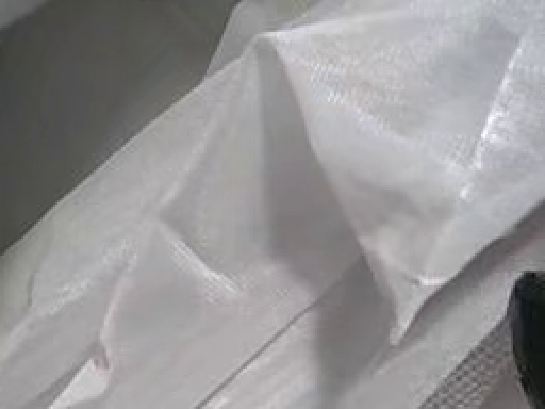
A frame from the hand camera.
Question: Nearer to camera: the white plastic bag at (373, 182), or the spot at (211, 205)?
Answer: the white plastic bag at (373, 182)

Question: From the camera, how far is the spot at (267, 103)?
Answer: about 32.4 centimeters

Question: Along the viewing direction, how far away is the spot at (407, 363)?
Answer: about 36.7 centimeters

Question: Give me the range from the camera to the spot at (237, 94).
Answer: about 33.6 centimeters

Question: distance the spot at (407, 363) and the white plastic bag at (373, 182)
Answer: about 10.2 centimeters

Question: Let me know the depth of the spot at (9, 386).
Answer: about 42.0 centimeters

